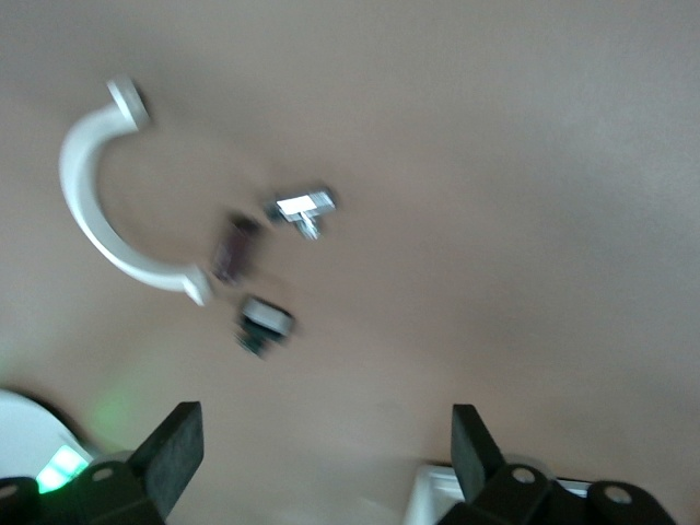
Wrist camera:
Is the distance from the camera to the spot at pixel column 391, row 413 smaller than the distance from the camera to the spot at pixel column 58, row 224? No.
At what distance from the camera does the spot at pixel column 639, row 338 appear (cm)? 41.9 centimeters.
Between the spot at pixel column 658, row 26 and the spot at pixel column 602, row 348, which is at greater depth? The spot at pixel column 602, row 348.
